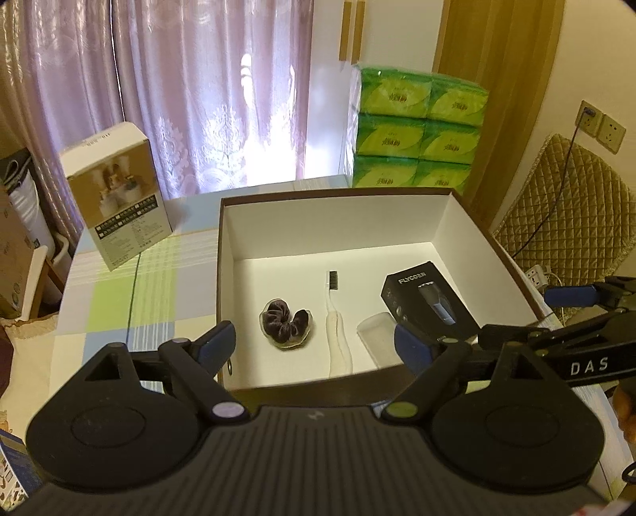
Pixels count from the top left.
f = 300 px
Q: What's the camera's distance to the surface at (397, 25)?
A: Approx. 55.8 cm.
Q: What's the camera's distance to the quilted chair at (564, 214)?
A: Approx. 64.6 cm.
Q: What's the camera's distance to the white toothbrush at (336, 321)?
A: Approx. 37.8 cm.
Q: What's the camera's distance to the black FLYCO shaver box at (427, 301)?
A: Approx. 35.6 cm.
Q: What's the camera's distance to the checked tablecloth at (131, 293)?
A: Approx. 38.1 cm.
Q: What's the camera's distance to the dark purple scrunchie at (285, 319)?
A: Approx. 35.4 cm.
